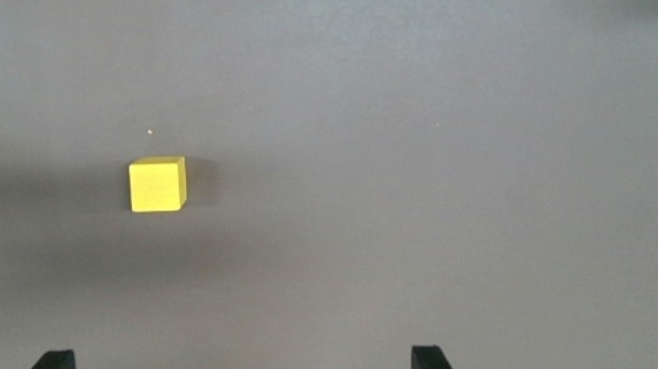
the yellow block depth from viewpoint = 56.3 cm
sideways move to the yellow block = left 11.0 cm
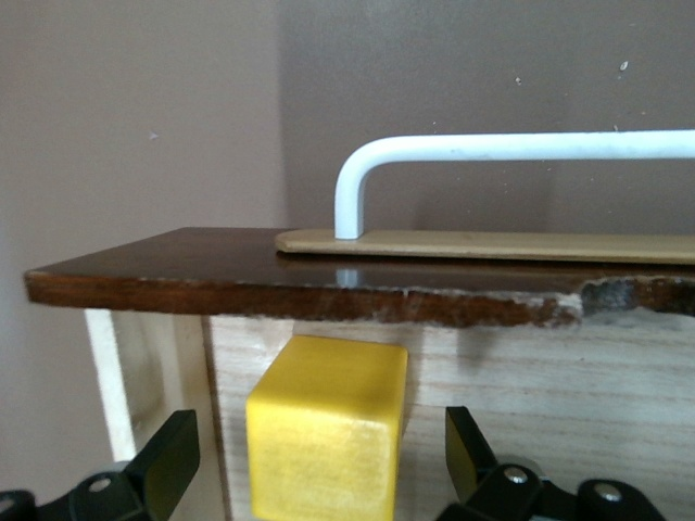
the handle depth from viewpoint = 10.6 cm
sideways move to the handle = right 8.6 cm
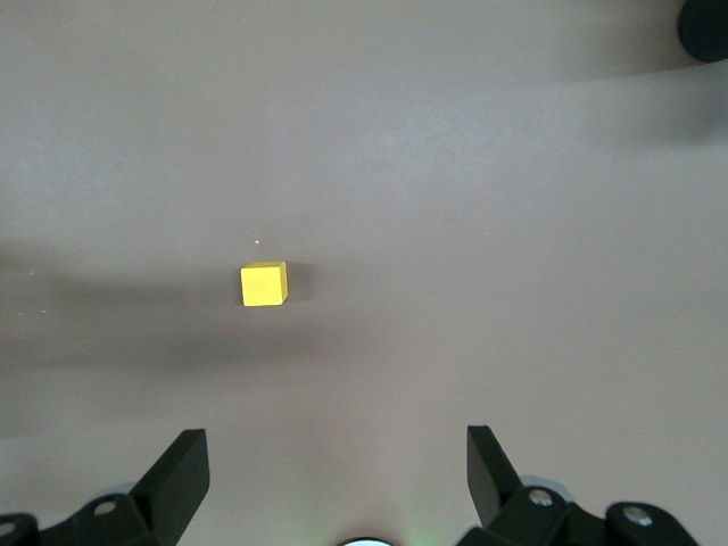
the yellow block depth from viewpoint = 54.4 cm
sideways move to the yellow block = left 11.2 cm
